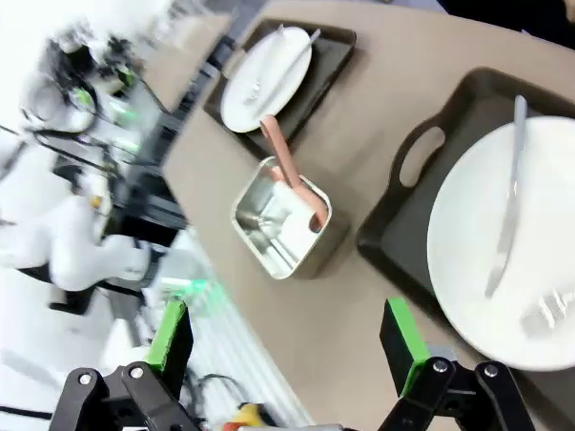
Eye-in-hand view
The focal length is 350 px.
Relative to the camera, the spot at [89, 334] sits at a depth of 2614 mm.
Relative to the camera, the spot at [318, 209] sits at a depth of 436 mm.
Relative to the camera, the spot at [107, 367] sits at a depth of 1183 mm.
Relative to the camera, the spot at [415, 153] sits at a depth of 421 mm.
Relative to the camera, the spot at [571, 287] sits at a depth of 247 mm.
